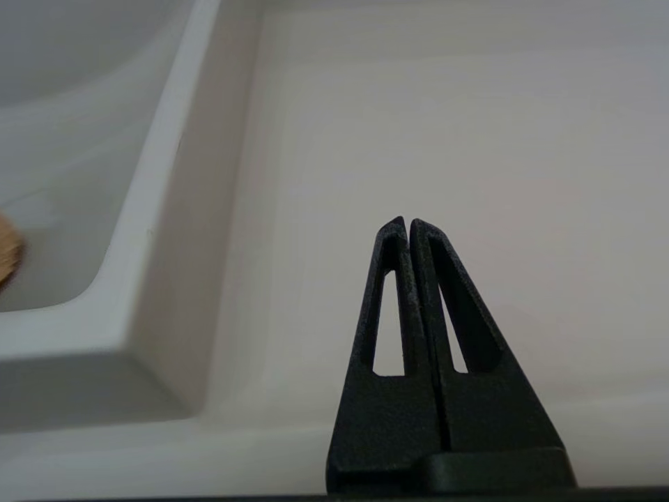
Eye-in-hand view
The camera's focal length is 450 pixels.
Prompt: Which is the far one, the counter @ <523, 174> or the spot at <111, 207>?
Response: the spot at <111, 207>

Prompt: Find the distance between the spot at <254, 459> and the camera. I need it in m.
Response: roughly 0.189 m

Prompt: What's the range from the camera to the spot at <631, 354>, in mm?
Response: roughly 187 mm

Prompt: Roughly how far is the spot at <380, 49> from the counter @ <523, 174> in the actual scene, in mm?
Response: roughly 160 mm

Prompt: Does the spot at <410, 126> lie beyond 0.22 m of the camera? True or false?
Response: true

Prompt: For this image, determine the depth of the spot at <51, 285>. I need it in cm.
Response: roughly 28.0 cm

